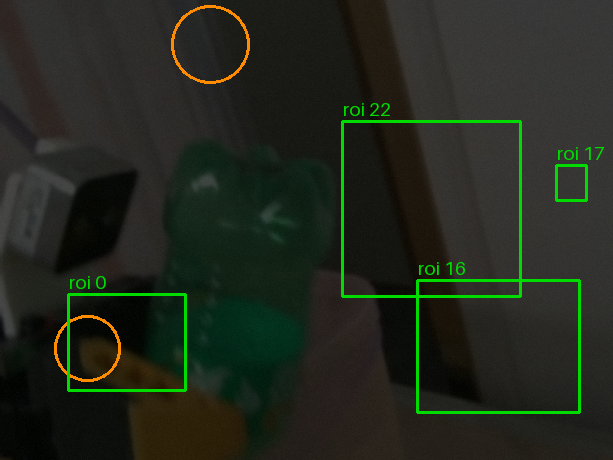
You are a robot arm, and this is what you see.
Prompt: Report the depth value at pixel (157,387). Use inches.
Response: Pixel (157,387) sits 9.1 in from the camera.

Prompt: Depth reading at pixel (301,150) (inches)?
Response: Measured from the camera, pixel (301,150) is 118.2 in away.

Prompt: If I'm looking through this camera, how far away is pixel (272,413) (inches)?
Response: Seen from the camera, pixel (272,413) lies at a depth of 9.5 in.

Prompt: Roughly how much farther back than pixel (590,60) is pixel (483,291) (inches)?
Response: The depth of pixel (483,291) exceeds that of pixel (590,60) by 8.7 in.

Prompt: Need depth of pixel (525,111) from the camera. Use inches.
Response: Pixel (525,111) lies at roughly 28.8 in from the camera.

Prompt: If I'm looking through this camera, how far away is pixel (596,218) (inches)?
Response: The photo places pixel (596,218) at a depth of 28.4 in.

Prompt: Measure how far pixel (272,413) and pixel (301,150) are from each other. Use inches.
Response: distance from pixel (272,413) to pixel (301,150) is roughly 110.0 in

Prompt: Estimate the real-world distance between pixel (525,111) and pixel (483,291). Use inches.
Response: As the crow flies, pixel (525,111) to pixel (483,291) is 10.1 in.

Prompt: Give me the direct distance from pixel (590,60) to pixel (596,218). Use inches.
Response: Between pixel (590,60) and pixel (596,218), the distance is 6.7 in.

